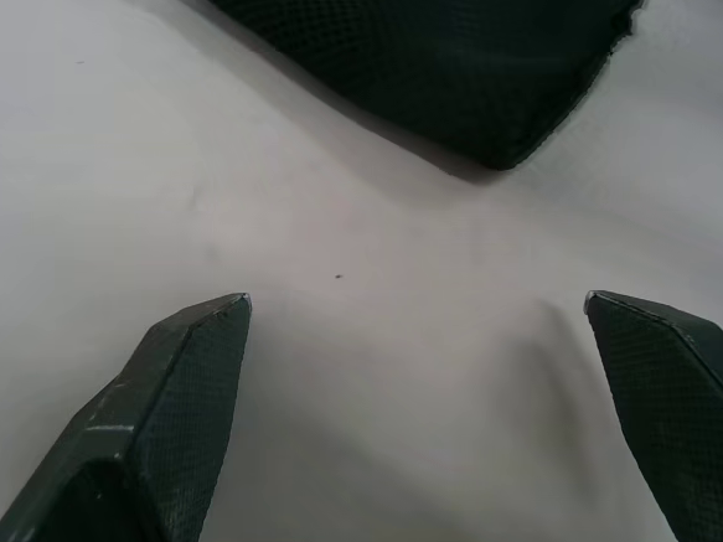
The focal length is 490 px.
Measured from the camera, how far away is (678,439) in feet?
0.235

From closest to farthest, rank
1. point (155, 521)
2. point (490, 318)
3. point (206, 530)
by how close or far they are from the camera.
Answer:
point (155, 521) → point (206, 530) → point (490, 318)

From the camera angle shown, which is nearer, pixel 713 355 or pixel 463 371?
pixel 713 355

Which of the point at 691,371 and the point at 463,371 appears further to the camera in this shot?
the point at 463,371

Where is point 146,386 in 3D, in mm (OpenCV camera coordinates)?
(-28, 15, 65)

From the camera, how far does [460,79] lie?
0.443 feet

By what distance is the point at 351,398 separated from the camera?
102mm

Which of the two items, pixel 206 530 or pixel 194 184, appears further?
pixel 194 184

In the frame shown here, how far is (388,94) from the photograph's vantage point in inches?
5.54

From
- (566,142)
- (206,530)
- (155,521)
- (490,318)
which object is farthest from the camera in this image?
(566,142)

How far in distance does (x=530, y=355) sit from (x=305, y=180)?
0.071 m

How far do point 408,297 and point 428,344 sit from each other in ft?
0.041

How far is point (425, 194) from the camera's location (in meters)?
0.133

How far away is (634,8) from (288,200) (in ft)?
0.531

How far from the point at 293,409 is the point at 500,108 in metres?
0.094

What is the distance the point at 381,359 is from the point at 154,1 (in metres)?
0.141

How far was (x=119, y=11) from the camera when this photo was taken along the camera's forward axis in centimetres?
15.8

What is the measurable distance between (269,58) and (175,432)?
0.409 feet

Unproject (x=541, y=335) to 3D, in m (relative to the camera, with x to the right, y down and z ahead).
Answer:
(0.042, 0.015, 0.112)

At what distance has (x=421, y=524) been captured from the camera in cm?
9.1

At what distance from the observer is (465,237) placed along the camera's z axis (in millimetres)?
126

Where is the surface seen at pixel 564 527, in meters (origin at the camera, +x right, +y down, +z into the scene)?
(0.038, 0.048, 0.090)

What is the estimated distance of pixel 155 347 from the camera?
0.072 m
